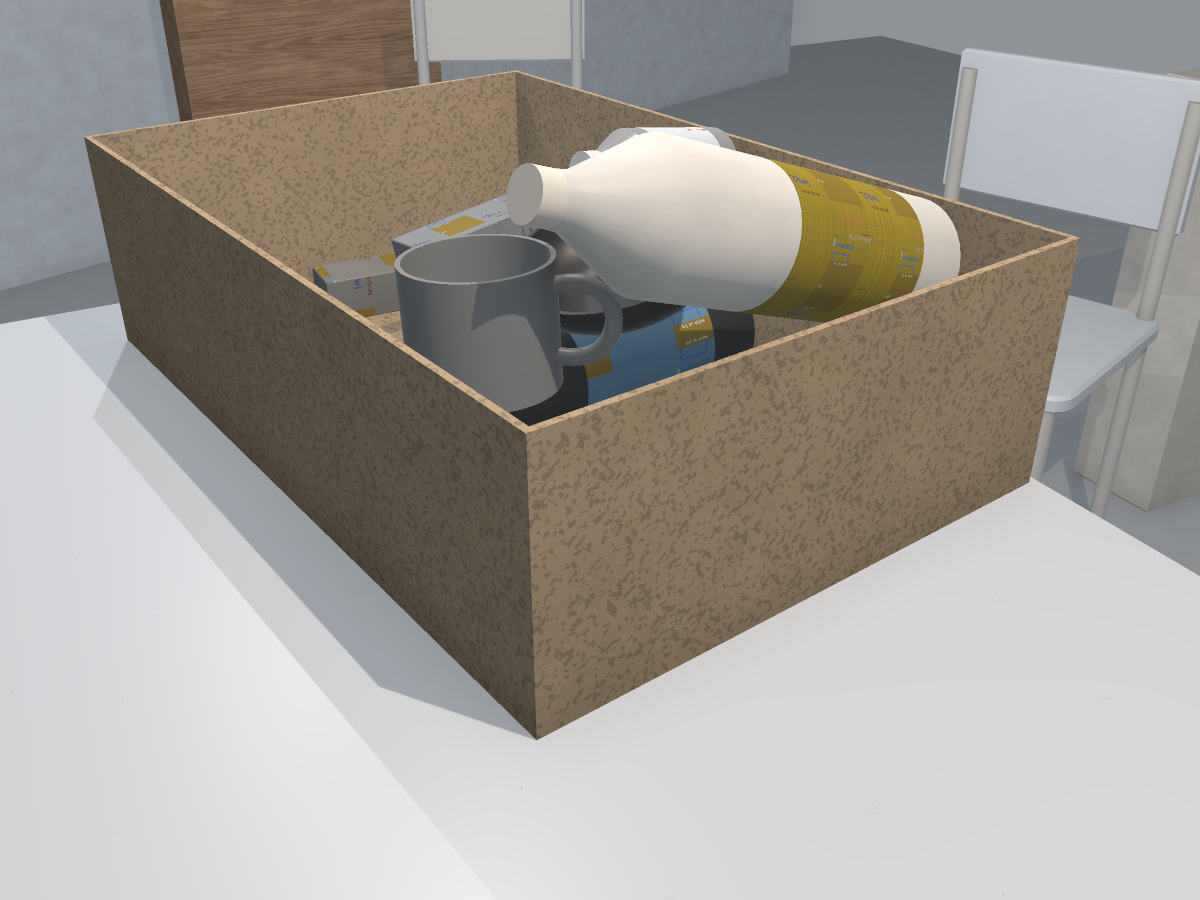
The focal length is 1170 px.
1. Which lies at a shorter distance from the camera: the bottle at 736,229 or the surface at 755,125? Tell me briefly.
The bottle at 736,229 is the nearer one.
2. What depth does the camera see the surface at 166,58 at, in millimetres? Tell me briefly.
The camera is 3461 mm from the surface at 166,58.
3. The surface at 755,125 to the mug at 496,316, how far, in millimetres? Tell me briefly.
About 4588 mm.
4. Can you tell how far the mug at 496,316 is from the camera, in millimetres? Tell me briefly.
The depth is 618 mm.
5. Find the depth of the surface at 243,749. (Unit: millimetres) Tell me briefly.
I'd estimate 565 mm.
